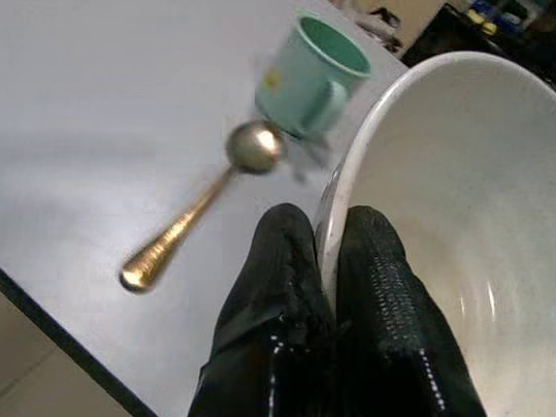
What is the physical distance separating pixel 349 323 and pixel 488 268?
126 mm

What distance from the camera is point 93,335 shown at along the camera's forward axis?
7.52 inches

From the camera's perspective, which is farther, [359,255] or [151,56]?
[151,56]

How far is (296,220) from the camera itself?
0.078 meters

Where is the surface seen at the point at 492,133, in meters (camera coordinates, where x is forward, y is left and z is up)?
(0.144, -0.075, 0.026)

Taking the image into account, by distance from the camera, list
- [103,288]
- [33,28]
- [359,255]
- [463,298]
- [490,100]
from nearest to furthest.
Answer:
[359,255] < [490,100] < [463,298] < [103,288] < [33,28]

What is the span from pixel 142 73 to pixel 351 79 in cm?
16.7

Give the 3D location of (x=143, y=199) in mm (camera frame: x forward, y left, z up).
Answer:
(252, 80, 6)

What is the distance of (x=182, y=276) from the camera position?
234 millimetres

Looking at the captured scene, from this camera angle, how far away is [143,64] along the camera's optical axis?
0.334 metres

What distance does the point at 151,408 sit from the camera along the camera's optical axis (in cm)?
18.5

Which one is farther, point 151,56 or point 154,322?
point 151,56

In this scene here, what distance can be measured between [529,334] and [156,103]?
0.895ft

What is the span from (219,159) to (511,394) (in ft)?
0.744

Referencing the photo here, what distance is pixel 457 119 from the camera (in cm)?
13.7

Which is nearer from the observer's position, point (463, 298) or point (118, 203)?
point (463, 298)

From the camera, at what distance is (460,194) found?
0.158 meters

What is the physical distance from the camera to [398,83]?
96 millimetres

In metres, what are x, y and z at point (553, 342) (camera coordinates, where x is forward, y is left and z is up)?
(0.158, -0.104, -0.051)

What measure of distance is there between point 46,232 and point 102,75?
0.141m

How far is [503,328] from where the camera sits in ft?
0.538

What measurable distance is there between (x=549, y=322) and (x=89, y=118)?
27.1 cm

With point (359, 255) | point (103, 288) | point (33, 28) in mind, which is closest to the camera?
point (359, 255)
